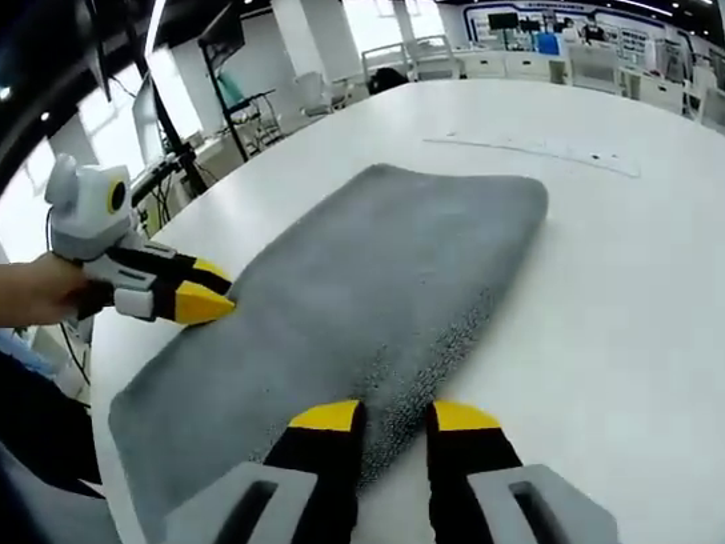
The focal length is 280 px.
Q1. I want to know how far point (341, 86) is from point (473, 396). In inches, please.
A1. 153.9 inches

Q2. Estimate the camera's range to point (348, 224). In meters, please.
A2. 0.217 meters

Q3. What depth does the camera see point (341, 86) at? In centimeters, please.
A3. 311.9 centimeters

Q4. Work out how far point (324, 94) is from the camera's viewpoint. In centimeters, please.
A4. 290.3 centimeters

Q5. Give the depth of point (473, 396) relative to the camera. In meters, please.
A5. 0.118 meters

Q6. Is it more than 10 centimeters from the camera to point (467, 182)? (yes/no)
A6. yes

